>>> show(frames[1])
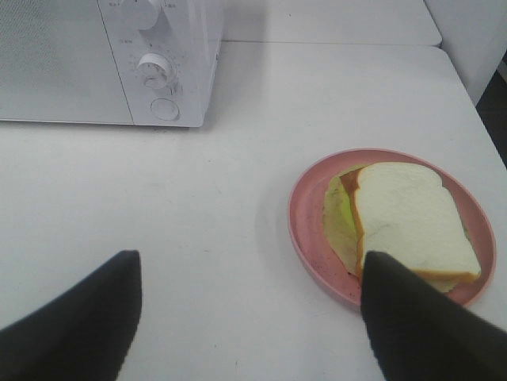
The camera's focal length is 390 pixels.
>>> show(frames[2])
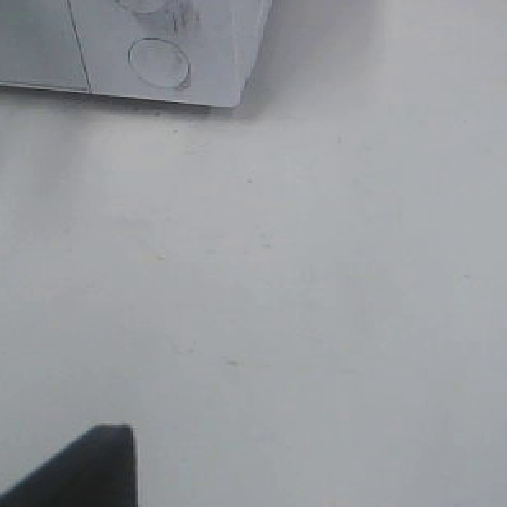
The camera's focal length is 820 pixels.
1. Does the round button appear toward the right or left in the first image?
Left
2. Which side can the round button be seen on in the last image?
Left
